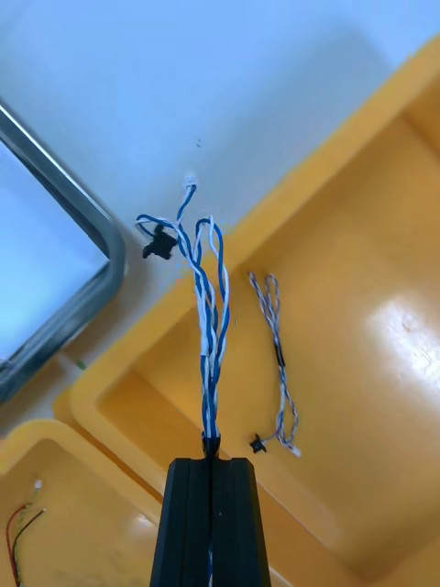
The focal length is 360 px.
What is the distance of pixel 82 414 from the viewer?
0.731ft

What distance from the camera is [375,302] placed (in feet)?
0.88

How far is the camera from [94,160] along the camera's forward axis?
25.3 centimetres

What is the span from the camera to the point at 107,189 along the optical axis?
0.843 feet

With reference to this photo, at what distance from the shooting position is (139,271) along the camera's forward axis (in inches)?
10.61

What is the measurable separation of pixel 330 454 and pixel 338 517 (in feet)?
0.21

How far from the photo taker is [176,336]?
27.9cm

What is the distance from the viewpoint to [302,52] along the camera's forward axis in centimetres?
23.2

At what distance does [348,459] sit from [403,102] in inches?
10.29

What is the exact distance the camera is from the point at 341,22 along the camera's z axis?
228 millimetres

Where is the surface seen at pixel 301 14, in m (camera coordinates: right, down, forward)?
(0.057, -0.177, 0.227)

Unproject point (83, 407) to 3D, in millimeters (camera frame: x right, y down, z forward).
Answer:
(-79, 70, 222)

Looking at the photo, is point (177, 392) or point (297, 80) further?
point (177, 392)

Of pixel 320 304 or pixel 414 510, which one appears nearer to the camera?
pixel 320 304

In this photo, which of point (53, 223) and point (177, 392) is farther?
point (177, 392)

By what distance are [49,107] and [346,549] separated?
431 millimetres

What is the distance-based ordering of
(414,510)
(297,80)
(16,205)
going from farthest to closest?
(414,510)
(16,205)
(297,80)

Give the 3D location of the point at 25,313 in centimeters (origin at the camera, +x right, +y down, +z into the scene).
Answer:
(-14.4, 1.5, 27.7)

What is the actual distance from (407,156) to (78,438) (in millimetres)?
287

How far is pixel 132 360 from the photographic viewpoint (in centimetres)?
21.4

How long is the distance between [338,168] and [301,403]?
0.595 ft

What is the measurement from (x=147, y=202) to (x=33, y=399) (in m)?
0.19

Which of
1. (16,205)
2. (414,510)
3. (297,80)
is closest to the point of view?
(297,80)
